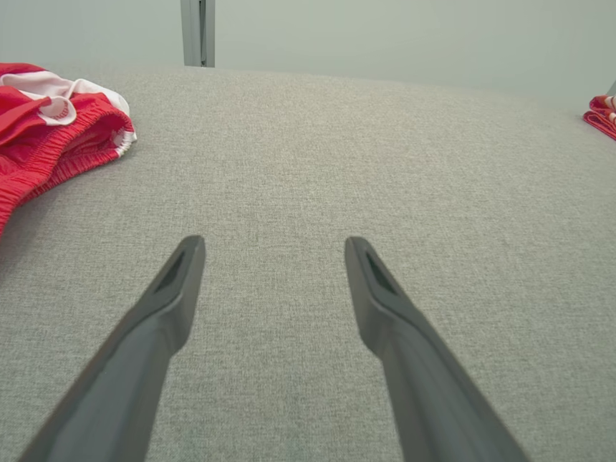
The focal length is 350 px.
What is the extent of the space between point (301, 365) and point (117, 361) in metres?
0.131

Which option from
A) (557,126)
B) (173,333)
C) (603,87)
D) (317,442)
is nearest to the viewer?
(173,333)

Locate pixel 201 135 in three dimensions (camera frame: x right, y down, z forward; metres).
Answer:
(-0.089, -0.081, 0.283)

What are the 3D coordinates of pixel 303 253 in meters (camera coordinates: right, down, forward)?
(-0.004, 0.014, 0.218)

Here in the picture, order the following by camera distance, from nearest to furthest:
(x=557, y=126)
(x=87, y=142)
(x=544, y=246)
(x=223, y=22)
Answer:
(x=87, y=142), (x=544, y=246), (x=557, y=126), (x=223, y=22)

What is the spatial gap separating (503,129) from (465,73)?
503 millimetres

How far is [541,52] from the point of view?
793 mm

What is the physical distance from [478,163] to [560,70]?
71.8 cm

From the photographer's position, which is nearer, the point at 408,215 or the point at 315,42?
the point at 408,215

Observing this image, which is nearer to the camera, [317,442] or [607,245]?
[317,442]

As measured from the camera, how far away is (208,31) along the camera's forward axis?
2.193 ft

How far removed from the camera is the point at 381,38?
729mm

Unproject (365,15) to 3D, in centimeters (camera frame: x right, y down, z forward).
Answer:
(11.1, -42.2, 69.4)

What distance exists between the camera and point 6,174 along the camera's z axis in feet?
0.592

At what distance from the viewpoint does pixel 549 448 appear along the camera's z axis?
194mm

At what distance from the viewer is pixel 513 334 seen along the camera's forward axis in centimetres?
21.7

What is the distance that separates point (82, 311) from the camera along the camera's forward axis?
0.171 meters

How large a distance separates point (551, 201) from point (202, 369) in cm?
29.0

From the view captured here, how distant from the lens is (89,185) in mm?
224

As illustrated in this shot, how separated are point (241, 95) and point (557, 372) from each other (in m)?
0.336

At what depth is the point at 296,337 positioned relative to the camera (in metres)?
0.188

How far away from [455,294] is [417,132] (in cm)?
17.7
